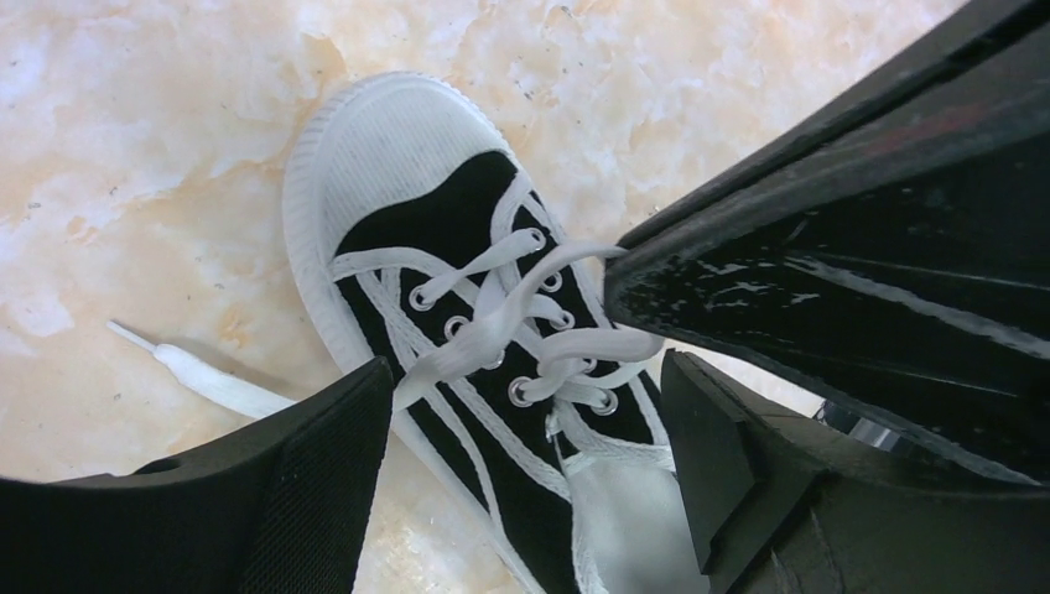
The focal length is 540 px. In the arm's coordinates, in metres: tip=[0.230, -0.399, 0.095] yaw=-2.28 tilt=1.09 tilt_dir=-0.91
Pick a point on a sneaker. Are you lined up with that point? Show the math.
Sneaker: pixel (442, 279)
Where the gripper would land if it went straight down: (517, 368)
Error right in the picture ≈ -0.021 m
Error up in the picture ≈ 0.029 m
Picture right, in the arm's axes = (cos(yaw), sin(yaw)) = (cos(-2.28), sin(-2.28)) = (-0.651, -0.759)
Picture up, in the arm's axes = (-sin(yaw), cos(yaw)) = (0.759, -0.651)
Move = error right × picture right + error up × picture up = -0.021 × (-0.651, -0.759) + 0.029 × (0.759, -0.651) = (0.036, -0.003) m
Goal = tip + move = (0.230, -0.399) + (0.036, -0.003) = (0.266, -0.402) m
Distance to move = √(0.036² + (-0.003)²) = 0.036 m
Lined up (within 0.02 m)? 0.036 ≥ 0.02, so no
